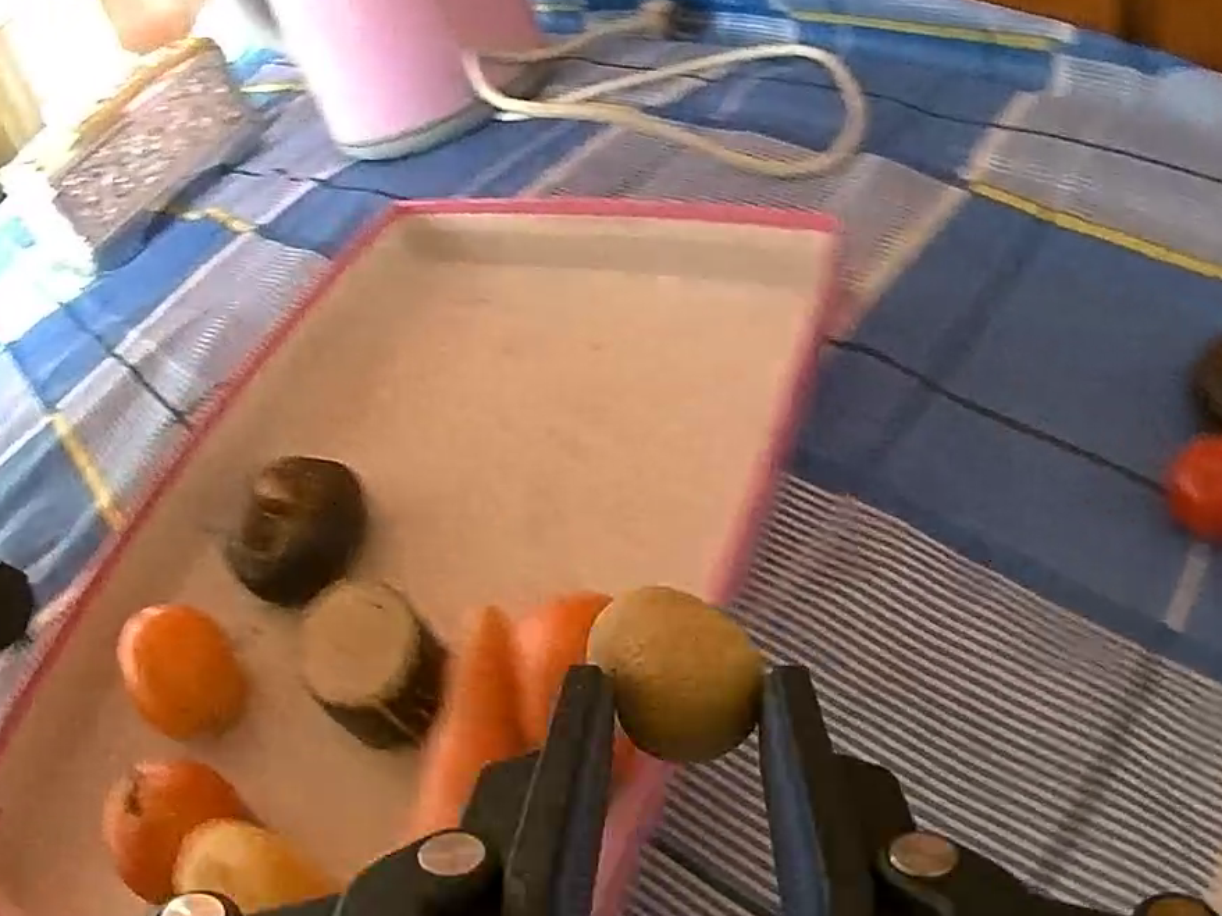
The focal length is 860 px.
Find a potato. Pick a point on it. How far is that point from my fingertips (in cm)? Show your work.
Where the fingertips would meet: pixel (692, 697), depth ≈ 12.9 cm
Potato: pixel (677, 673), depth ≈ 11.5 cm
Forward = object depth − fingertip depth = 11.5 − 12.9 = -1.4 cm
Right of the fingertips ≈ -0.2 cm
Down from the fingertips ≈ -0.7 cm
Distance = √(forward² + right² + down²) = √((-1.4)² + (-0.2)² + (-0.7)²) = 1.6 cm
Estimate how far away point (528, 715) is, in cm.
17.9
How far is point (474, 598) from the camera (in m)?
0.229
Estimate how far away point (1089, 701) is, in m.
0.183
